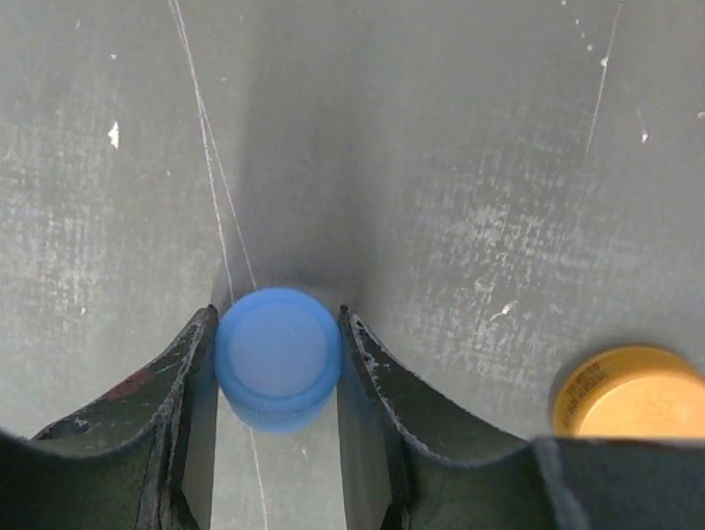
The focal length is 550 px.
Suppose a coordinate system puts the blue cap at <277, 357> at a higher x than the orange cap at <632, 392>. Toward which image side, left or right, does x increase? left
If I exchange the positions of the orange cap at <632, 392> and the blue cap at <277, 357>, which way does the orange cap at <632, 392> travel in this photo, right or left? left
